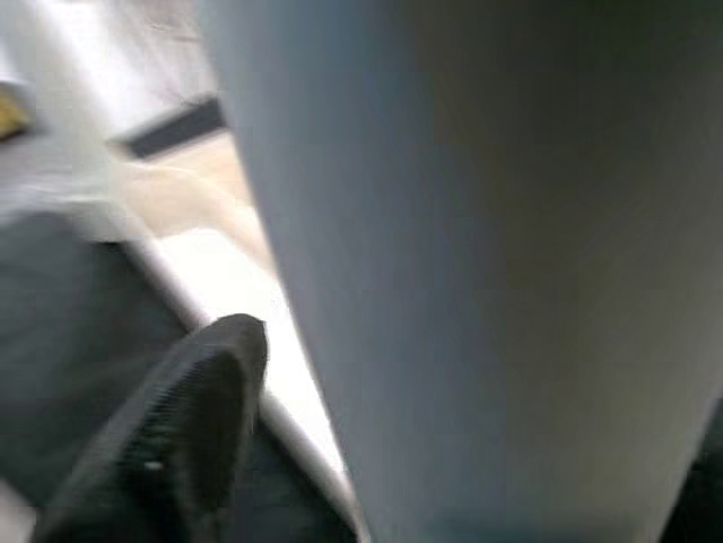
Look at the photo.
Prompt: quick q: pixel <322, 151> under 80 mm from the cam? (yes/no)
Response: Yes.

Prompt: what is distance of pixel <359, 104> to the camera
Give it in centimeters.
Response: It's about 5.2 cm away.

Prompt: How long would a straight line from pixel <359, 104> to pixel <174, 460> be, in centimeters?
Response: It's about 5.2 cm.

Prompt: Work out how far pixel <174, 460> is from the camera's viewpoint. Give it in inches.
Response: Depth: 2.4 in.

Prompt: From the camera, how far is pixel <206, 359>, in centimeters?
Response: 7.7 cm from the camera.

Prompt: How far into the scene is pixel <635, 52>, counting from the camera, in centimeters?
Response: Estimated at 4.5 cm.

